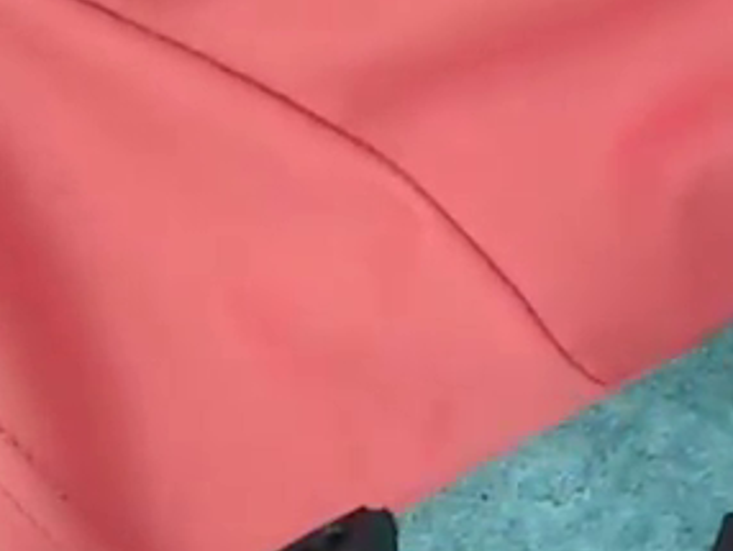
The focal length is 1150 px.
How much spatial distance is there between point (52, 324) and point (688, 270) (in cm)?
9.9

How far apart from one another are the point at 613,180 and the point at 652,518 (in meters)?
0.06

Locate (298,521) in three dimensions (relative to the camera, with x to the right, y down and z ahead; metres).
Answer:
(-0.011, 0.039, 0.184)

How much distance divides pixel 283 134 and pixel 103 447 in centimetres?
5.8

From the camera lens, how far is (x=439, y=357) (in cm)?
17.8

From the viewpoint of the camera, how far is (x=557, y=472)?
7.57 inches

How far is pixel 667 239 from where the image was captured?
0.17m

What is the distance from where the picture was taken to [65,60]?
0.17 metres

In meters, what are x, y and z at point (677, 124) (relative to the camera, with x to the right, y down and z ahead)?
(0.044, -0.022, 0.163)

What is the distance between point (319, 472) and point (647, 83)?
0.254 ft

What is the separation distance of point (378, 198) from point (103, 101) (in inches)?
1.65

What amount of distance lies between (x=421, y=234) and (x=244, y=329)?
31 millimetres

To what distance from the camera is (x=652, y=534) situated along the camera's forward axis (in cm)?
19.5

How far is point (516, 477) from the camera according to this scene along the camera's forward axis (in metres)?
0.19

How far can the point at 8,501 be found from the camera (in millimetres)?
192

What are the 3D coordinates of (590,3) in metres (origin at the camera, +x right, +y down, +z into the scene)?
(0.032, -0.038, 0.163)

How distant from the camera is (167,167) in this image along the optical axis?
0.18m

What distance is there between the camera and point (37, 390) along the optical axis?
0.19m
